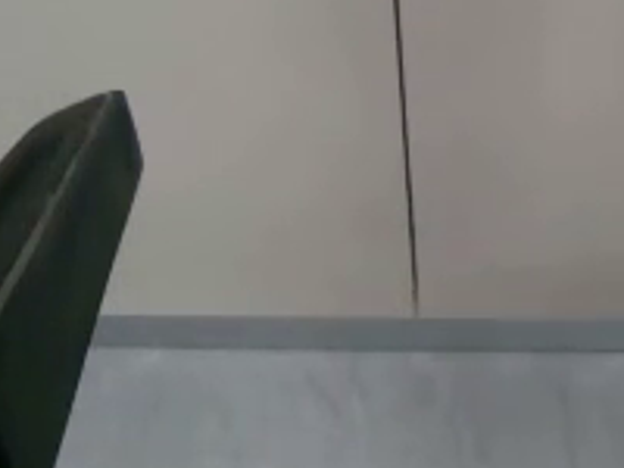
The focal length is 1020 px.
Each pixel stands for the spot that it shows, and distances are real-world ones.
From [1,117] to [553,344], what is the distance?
49.7 cm

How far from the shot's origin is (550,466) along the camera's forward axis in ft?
2.69

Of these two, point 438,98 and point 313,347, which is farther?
point 313,347

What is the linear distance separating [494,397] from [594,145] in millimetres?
308

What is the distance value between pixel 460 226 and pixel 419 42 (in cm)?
16.4

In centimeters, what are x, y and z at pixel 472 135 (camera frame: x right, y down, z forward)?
(10.4, -6.4, 64.8)

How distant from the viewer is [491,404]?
0.87 m

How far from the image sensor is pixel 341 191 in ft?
2.29

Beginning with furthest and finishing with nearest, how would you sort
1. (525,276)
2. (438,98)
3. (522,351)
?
(522,351)
(525,276)
(438,98)

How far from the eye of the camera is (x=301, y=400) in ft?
2.94

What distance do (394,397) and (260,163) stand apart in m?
0.29

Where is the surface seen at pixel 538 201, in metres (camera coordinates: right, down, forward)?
(0.156, -0.023, 0.685)

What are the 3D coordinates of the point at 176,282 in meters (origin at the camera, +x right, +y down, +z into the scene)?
(-0.102, 0.035, 0.796)

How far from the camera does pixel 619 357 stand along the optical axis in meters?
0.88

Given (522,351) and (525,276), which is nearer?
(525,276)

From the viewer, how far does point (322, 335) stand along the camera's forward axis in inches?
36.27

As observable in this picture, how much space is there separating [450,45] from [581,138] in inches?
4.46

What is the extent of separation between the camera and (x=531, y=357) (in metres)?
0.90

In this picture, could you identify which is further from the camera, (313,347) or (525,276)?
(313,347)

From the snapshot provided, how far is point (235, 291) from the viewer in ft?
2.61

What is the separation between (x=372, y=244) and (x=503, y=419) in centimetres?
22.6

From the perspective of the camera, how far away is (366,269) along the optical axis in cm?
75.9

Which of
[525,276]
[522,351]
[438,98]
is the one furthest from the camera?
[522,351]
